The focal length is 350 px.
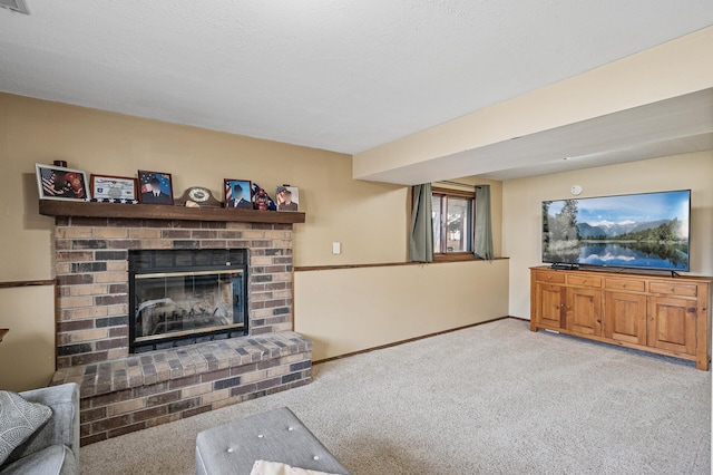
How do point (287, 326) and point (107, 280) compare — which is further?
point (287, 326)

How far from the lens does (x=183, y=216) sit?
8.93ft

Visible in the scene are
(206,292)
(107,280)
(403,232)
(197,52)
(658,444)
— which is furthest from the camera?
(403,232)

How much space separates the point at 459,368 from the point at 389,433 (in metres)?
1.33

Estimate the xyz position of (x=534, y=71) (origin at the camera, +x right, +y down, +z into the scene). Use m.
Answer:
(1.00, -0.93, 1.95)

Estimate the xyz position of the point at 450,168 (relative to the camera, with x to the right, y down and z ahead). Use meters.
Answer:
(0.89, -0.65, 3.31)

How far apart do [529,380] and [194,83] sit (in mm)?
3462

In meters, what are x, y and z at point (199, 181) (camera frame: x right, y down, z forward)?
(-1.34, -0.48, 2.98)

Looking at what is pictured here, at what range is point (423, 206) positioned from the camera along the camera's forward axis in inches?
169

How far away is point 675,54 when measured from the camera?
1.66m

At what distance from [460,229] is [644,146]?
229cm

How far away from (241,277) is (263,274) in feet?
0.65

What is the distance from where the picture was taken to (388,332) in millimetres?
4027

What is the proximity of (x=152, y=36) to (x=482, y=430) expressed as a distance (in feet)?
9.56

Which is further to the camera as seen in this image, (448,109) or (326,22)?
(448,109)

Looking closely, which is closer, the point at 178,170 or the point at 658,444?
the point at 658,444

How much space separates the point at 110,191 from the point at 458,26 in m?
2.56

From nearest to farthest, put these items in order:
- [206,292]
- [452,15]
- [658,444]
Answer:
[452,15], [658,444], [206,292]

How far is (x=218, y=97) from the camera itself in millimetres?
2350

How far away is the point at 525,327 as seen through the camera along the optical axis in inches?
191

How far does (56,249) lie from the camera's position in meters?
2.39

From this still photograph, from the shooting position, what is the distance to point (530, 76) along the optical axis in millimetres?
2006

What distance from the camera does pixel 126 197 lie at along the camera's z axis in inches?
103
